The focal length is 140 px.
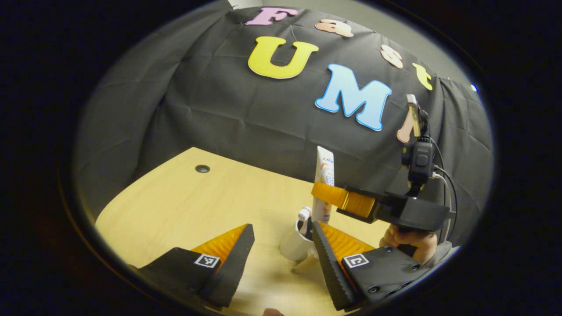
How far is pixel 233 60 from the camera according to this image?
0.495 metres

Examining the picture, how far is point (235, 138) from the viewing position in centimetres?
66.2

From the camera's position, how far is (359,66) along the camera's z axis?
48.5 centimetres

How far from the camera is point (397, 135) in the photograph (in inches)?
23.65

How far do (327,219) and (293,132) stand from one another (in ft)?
1.669

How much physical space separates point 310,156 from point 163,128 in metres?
0.921

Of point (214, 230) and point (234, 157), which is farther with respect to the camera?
point (234, 157)

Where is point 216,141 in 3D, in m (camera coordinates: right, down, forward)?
(-0.340, -0.125, 0.671)

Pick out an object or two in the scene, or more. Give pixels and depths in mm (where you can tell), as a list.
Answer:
- white toothpaste tube (325, 169)
- toothbrush (304, 214)
- wooden desktop (184, 206): 295 mm
- white cup (295, 247): 238 mm

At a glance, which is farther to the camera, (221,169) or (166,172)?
(221,169)

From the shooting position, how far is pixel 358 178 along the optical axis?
73.1cm

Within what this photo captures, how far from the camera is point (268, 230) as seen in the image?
332 mm

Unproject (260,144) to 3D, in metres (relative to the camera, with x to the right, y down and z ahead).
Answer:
(-0.104, -0.099, 0.674)

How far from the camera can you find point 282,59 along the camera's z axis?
1.635 feet

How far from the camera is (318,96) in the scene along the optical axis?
57.2 cm

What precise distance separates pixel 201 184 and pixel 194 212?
0.481 feet

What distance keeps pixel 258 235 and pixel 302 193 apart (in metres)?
0.315

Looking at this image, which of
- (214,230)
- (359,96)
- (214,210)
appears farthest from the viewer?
(359,96)
